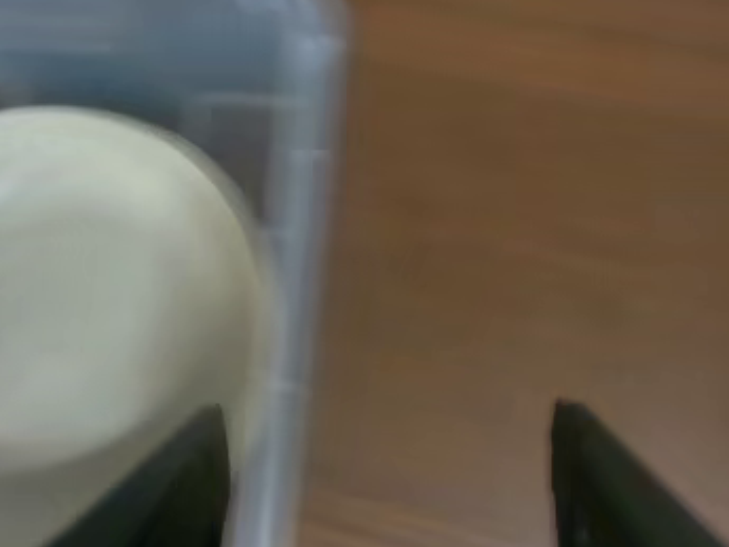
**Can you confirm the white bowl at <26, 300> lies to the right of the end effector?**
No.

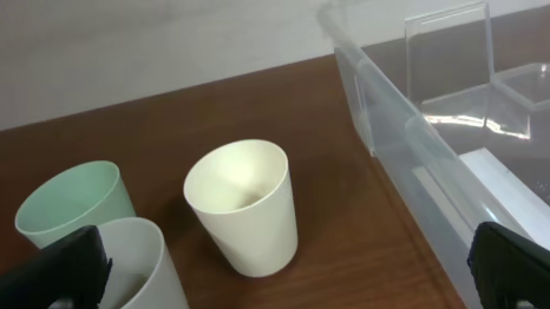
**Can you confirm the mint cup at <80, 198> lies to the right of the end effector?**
No.

